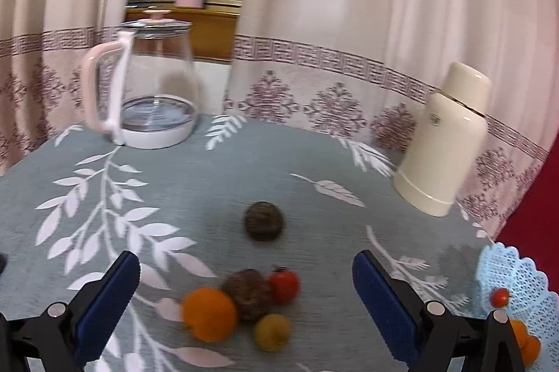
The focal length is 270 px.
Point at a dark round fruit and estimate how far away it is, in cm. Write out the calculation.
Position in the image: (264, 223)
Edges: (244, 221), (283, 221)
Size in pixels = 283 - 244 = 39 px
Real size ~ 3.9 cm
Distance = focal length * real size / size in pixels = 270 * 3.9 / 39 = 27.0 cm
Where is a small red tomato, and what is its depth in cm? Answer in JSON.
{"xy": [283, 281], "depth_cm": 19.8}
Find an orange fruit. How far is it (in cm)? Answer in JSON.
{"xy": [209, 312], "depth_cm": 15.7}
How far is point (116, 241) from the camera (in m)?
0.226
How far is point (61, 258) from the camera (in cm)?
19.2
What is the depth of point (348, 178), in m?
0.398
